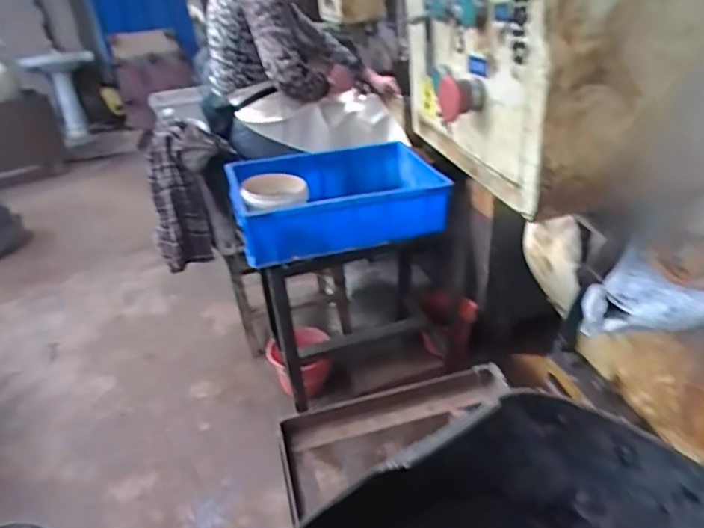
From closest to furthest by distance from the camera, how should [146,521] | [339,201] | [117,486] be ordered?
[339,201] → [146,521] → [117,486]

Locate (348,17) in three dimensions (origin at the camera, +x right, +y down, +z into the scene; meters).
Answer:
(-0.014, -0.999, 2.023)

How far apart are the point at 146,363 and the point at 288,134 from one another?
3.319ft

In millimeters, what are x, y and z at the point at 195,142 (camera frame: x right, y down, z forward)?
(-463, -359, 1477)

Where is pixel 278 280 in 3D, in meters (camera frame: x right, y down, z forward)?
(-0.182, 0.042, 1.233)

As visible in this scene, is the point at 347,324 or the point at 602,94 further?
the point at 347,324

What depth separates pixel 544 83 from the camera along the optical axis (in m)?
0.351

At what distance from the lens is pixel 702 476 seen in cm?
49.4

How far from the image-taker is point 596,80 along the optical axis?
0.353m

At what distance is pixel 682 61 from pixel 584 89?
0.265 feet

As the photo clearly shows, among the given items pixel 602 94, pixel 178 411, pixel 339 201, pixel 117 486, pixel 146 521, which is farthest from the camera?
pixel 178 411

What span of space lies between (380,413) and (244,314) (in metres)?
1.099

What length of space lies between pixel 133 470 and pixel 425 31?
1641mm

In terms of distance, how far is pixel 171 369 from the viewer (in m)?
1.820

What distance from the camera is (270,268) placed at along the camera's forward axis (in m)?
1.196

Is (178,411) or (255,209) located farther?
(178,411)

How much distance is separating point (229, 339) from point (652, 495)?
1.748 metres

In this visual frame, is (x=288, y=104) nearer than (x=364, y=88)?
Yes

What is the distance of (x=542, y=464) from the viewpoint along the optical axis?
58.0cm

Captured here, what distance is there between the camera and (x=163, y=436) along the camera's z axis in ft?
5.617

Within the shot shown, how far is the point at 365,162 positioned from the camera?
1.508 meters

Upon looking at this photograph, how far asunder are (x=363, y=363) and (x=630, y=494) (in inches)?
47.08

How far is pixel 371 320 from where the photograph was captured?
2148 mm
